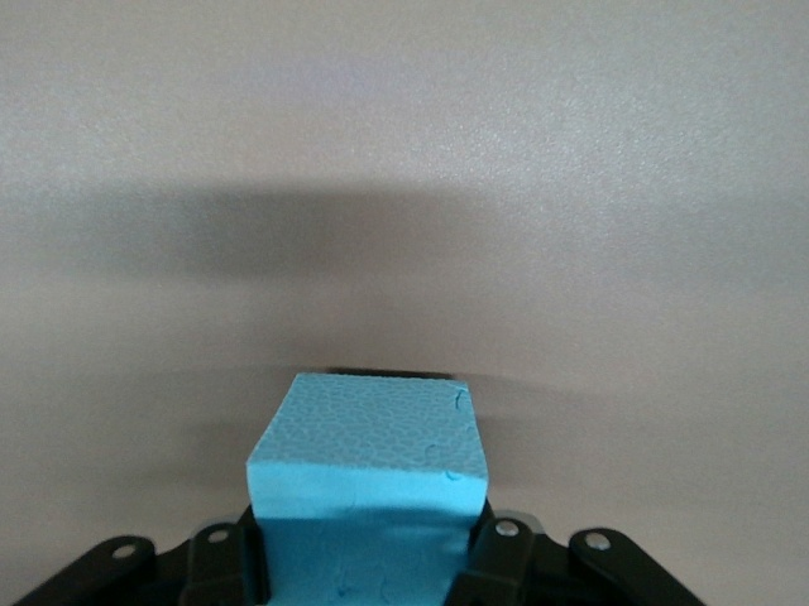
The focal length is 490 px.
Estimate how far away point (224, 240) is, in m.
0.17
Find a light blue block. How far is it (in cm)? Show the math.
Pixel: (369, 479)
Opposite edges: (249, 489), (486, 489)
Apparent size = 486 − 249 = 237 px
Real size ≈ 5.6 cm
Depth = focal length × real size ÷ apparent size = 490 × 5.6 ÷ 237 = 11.6 cm
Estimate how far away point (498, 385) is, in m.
0.18
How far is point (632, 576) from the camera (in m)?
0.10
